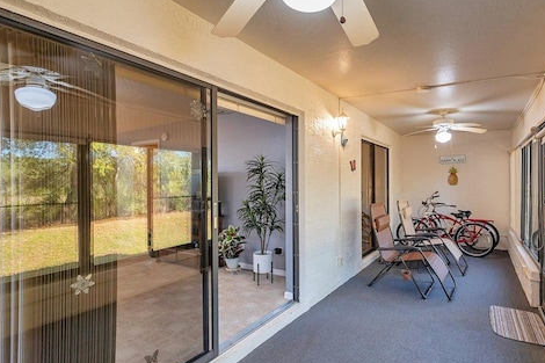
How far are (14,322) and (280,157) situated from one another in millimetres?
3535

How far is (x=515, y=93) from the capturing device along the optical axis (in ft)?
11.8

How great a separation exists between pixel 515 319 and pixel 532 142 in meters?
2.43

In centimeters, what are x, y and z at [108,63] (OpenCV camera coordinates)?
(-88, -65, 182)

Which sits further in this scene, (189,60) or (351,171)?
(351,171)

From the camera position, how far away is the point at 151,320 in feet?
6.69

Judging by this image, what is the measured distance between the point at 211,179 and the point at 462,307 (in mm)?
2980

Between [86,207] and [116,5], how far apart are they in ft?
3.46

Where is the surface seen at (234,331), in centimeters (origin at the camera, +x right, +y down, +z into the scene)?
(-31, 131, 283)

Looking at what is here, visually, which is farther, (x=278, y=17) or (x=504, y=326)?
(x=504, y=326)

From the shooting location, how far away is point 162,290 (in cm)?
211

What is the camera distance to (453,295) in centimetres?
363

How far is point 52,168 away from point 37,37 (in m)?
0.60

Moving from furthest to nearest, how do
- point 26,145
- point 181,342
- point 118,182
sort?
point 181,342 > point 118,182 > point 26,145

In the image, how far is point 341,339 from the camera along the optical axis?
273 cm

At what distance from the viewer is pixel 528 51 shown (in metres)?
2.43

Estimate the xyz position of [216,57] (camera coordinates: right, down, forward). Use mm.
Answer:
(-388, -886, 2295)

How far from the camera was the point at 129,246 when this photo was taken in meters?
1.90

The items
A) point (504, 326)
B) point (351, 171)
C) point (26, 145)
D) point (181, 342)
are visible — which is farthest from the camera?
point (351, 171)

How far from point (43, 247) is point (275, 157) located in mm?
3389

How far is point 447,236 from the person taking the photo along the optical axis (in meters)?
5.75

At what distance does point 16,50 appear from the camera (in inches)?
58.8

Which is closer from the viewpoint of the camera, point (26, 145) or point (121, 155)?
point (26, 145)
